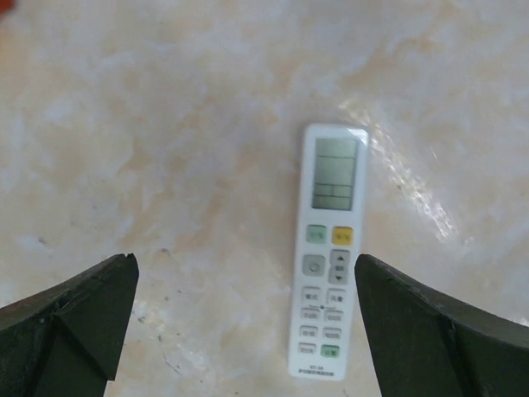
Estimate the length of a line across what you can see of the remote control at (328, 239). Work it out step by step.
Physical size ≈ 14.8 cm
Edges: (318, 378), (337, 125)
Apparent size = √((337 − 318)² + (378 − 125)²) = 254 px
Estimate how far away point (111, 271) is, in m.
0.121
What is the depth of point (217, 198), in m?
0.229
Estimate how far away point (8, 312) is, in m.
0.087
